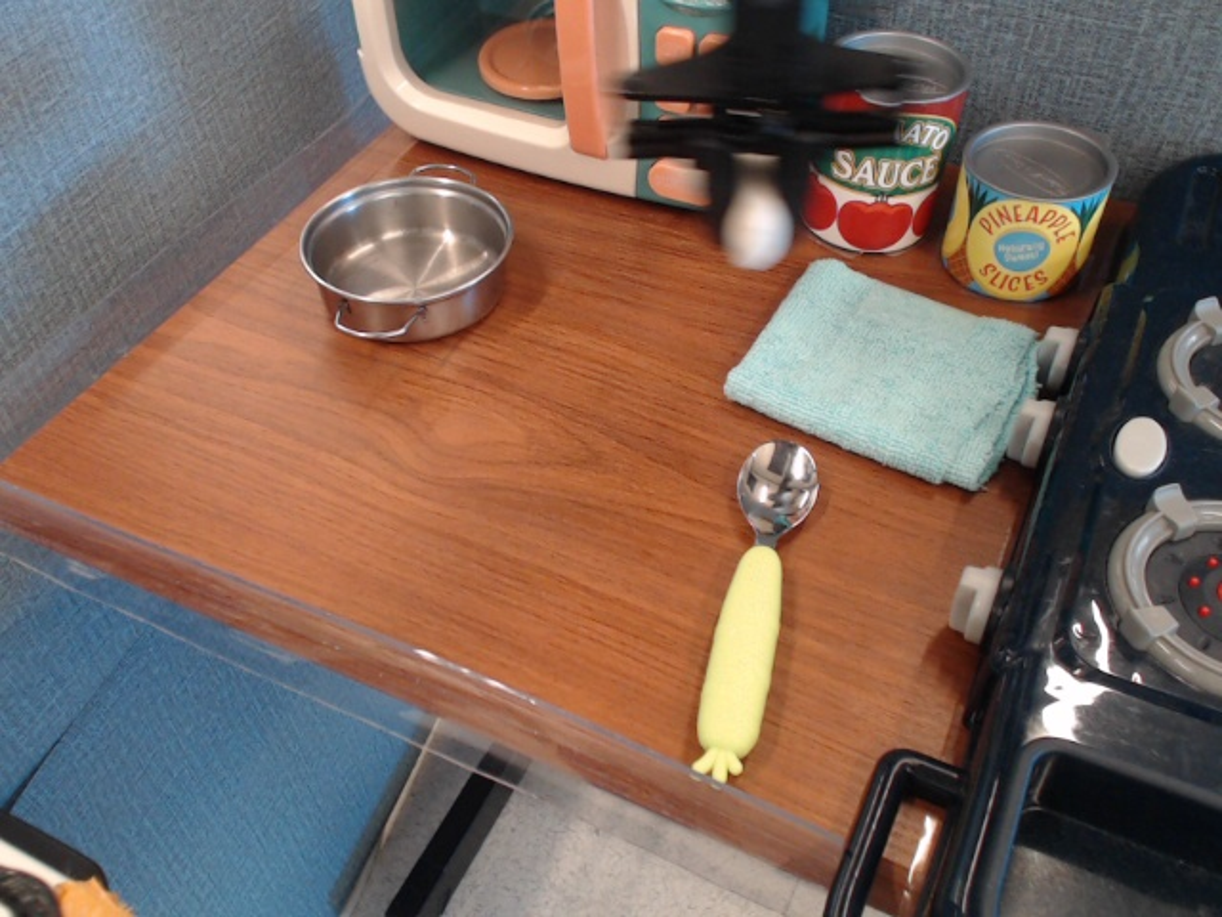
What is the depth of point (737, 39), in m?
0.38
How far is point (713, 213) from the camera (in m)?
0.43
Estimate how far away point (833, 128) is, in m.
0.40
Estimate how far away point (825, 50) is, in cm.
40.7
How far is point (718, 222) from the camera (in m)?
0.43
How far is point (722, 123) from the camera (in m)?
0.41
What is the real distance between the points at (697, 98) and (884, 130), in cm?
6.8
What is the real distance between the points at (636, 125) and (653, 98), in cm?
1.6
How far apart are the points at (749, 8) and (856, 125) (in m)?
0.06
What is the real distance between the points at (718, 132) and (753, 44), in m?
0.04
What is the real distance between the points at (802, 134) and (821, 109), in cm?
1.0
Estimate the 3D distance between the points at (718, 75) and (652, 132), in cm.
3.1
